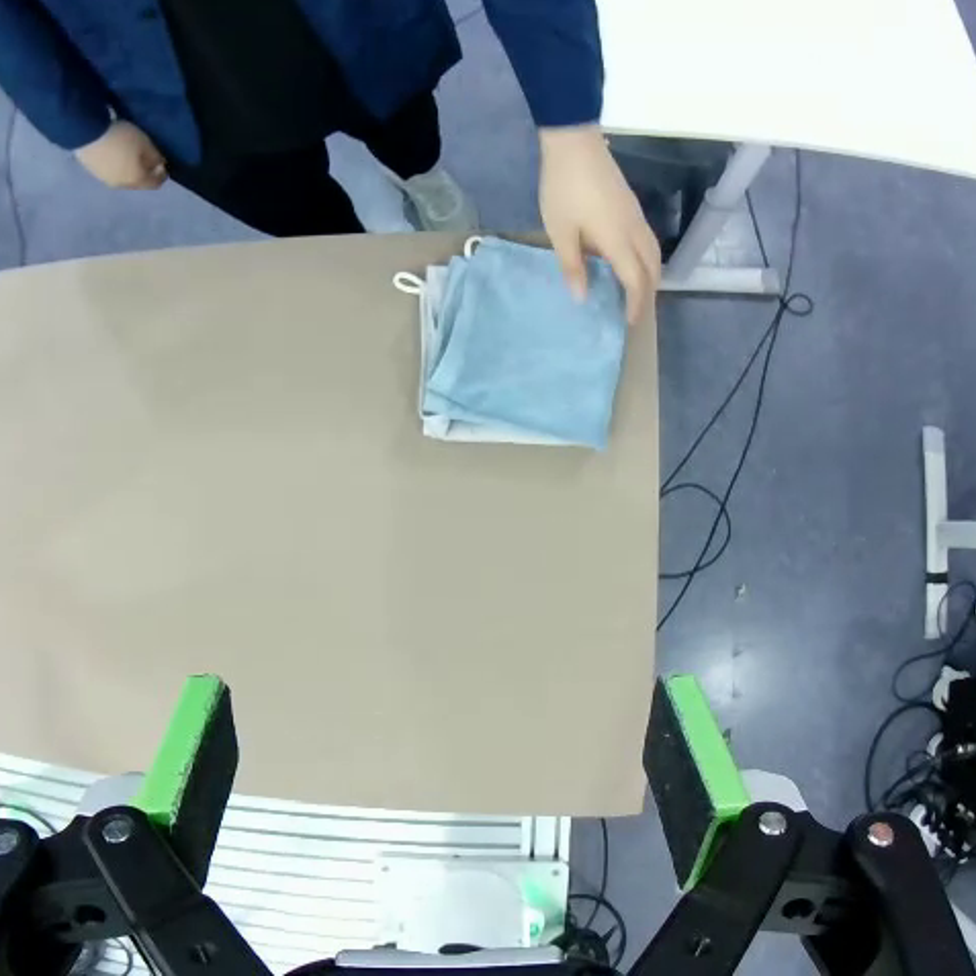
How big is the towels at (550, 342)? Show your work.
Physical size ≈ 20.2 cm
Edges: (421, 335), (625, 347)
Apparent size = √((625 − 421)² + (347 − 335)²) = 204 px
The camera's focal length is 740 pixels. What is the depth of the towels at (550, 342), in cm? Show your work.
Distance from the camera = focal length × physical size / apparent size = 740 × 20.2 / 204 = 73.3 cm
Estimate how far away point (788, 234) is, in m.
1.552
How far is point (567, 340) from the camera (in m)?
0.694
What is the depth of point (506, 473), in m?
0.722
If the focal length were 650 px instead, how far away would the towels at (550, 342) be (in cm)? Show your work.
Distance from the camera = focal length × physical size / apparent size = 650 × 20.2 / 204 = 64.4 cm
